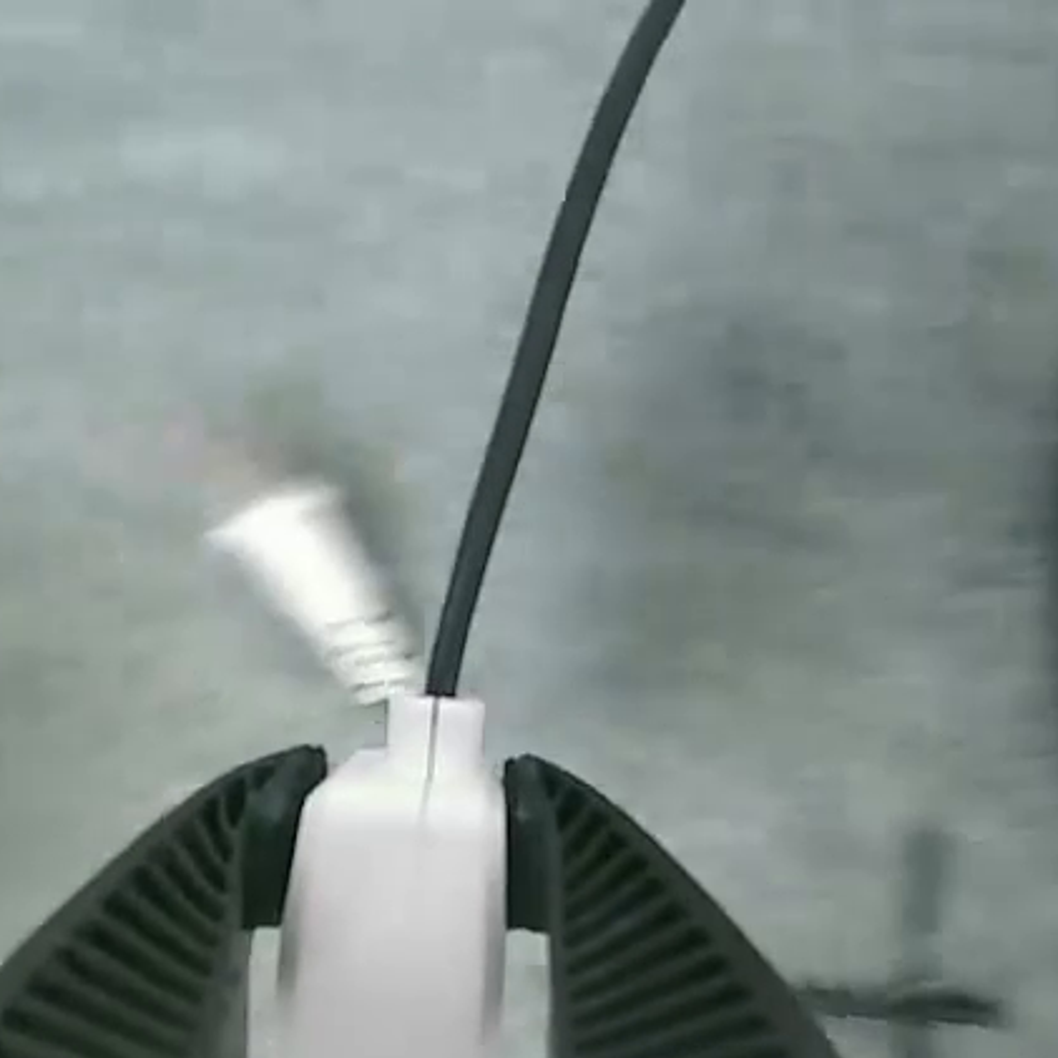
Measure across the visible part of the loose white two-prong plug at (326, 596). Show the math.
True span ≈ 1.9 cm
Edges: (294, 627), (370, 557)
Span in the image = sqrt((370 - 294)^2 + (627 - 557)^2) = 103 px
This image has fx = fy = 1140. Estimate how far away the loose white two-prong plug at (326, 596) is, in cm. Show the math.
Depth = focal length * true span / span in the image = 1140 * 1.9 / 103 = 21.0 cm
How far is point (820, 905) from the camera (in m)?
0.21
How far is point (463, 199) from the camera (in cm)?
19.2
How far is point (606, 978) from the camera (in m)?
0.10
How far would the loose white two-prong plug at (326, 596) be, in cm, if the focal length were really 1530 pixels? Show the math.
Depth = focal length * true span / span in the image = 1530 * 1.9 / 103 = 28.2 cm
